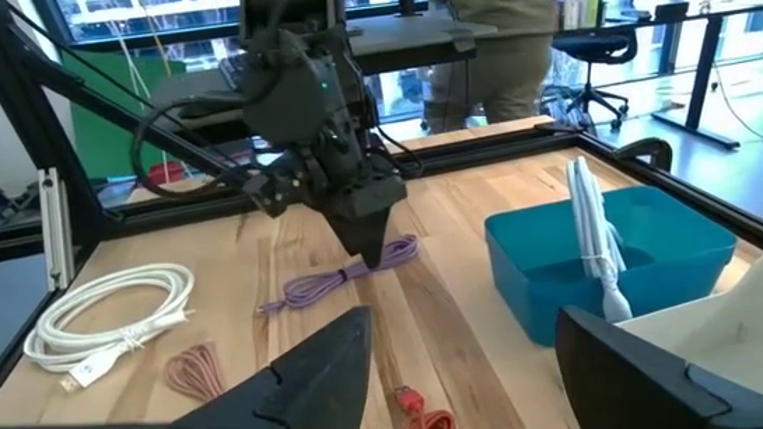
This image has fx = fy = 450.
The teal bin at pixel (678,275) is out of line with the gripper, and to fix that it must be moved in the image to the left.
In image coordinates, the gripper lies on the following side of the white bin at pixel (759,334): left.
